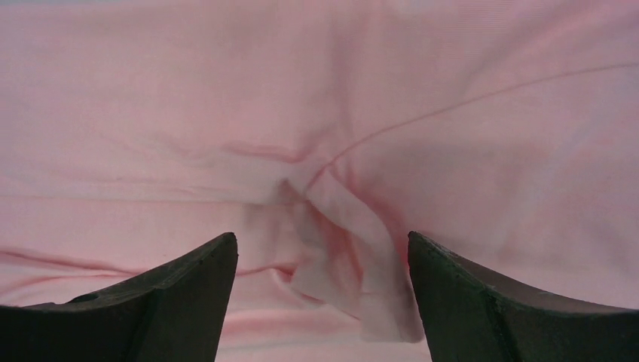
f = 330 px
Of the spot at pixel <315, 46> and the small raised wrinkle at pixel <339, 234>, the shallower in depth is the spot at pixel <315, 46>.
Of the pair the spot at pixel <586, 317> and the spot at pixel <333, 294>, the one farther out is the spot at pixel <333, 294>.
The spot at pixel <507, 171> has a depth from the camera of 14.8 cm.
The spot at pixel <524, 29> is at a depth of 13.0 cm.
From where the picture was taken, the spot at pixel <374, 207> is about 16.3 cm away.
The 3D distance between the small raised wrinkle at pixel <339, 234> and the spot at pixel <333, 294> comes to 3.5 cm.
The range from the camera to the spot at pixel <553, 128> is 14.0 cm.
